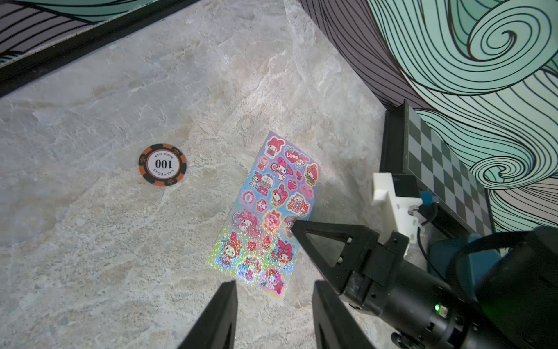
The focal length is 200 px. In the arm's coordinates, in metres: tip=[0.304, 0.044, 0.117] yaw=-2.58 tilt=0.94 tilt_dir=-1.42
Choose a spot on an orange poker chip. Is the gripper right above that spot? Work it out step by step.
Orange poker chip: at (162, 164)
Spot straight below the gripper: (218, 273)
Offset right in the image: about -0.065 m
Offset up in the image: about 0.095 m
Image right, in the arm's axes = (cos(yaw), sin(yaw)) = (cos(-2.58), sin(-2.58)) = (-0.846, -0.533)
Image up, in the arm's axes = (-sin(yaw), cos(yaw)) = (0.533, -0.846)
Move = offset right * image right + offset up * image up = -0.065 * (-0.846, -0.533) + 0.095 * (0.533, -0.846) = (0.106, -0.046) m
New position = tip + move = (0.304, 0.044) + (0.106, -0.046) = (0.410, -0.002) m
Length of the move = sqrt(0.106^2 + (-0.046)^2) = 0.116 m
Lined up (within 0.02 m)? 0.116 >= 0.02, so no
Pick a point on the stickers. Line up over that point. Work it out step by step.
Stickers: at (268, 211)
Spot straight below the gripper: (218, 273)
Offset right in the image: about 0.054 m
Offset up in the image: about 0.062 m
Image right, in the arm's axes = (cos(yaw), sin(yaw)) = (cos(-2.58), sin(-2.58)) = (-0.846, -0.533)
Image up, in the arm's axes = (-sin(yaw), cos(yaw)) = (0.533, -0.846)
Move = offset right * image right + offset up * image up = 0.054 * (-0.846, -0.533) + 0.062 * (0.533, -0.846) = (-0.013, -0.081) m
New position = tip + move = (0.304, 0.044) + (-0.013, -0.081) = (0.291, -0.037) m
Length of the move = sqrt((-0.013)^2 + (-0.081)^2) = 0.082 m
Lined up before moving (within 0.02 m)? 0.082 >= 0.02, so no
